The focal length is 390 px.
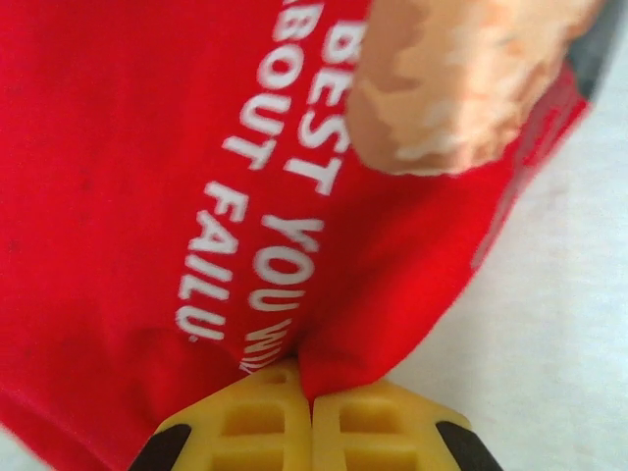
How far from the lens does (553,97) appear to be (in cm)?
6.6

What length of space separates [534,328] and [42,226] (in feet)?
0.41

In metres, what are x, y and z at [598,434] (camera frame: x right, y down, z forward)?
(0.057, 0.039, 0.076)

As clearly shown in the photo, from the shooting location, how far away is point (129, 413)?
107 millimetres

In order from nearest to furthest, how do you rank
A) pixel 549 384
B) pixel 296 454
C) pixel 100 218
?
pixel 296 454 → pixel 549 384 → pixel 100 218

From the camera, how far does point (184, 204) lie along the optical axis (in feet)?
0.29

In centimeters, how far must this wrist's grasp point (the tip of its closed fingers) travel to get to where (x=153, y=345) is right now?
4.3

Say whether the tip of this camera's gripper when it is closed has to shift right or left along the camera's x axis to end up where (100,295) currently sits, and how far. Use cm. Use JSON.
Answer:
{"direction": "left", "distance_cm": 5.7}

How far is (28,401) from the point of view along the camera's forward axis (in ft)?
0.38

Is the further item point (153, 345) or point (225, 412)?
point (153, 345)

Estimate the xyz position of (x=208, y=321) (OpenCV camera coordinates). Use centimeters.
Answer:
(-2.4, 2.0, 9.2)

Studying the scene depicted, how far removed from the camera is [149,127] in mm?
90

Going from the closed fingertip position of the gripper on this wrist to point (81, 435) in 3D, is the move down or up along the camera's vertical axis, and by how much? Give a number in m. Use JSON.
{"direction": "down", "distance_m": 0.023}

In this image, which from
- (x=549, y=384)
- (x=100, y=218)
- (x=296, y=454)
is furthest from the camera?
(x=100, y=218)

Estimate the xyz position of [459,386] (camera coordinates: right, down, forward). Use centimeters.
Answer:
(3.3, 3.2, 8.3)

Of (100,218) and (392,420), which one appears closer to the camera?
(392,420)

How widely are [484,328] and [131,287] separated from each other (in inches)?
3.30

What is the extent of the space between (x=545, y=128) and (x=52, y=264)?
0.12 meters

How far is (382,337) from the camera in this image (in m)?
0.07

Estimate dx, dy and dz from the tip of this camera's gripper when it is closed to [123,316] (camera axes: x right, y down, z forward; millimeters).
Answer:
(-49, -14, 8)

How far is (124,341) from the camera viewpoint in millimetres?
103

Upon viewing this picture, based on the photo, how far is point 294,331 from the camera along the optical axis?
0.09 m

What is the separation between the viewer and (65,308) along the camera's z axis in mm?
109

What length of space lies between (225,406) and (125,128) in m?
0.07

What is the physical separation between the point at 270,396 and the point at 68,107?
88 millimetres

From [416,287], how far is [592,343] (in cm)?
3.8
